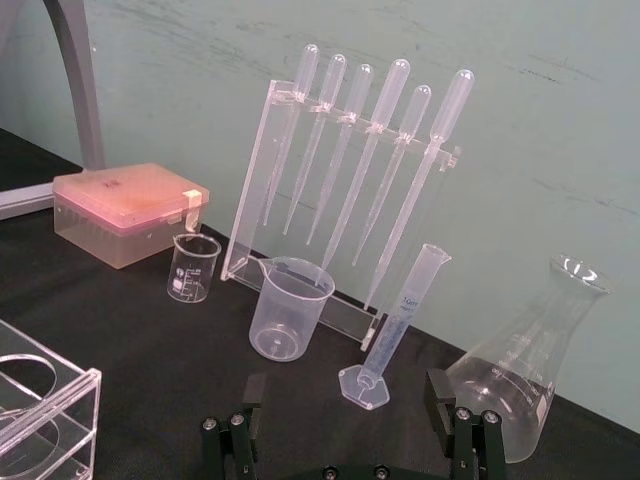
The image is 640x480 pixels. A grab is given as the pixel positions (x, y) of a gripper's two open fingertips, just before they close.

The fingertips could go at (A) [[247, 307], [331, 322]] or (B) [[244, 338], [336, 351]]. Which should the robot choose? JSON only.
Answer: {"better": "A", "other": "slips"}

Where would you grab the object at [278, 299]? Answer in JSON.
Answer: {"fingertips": [[236, 288], [335, 322]]}

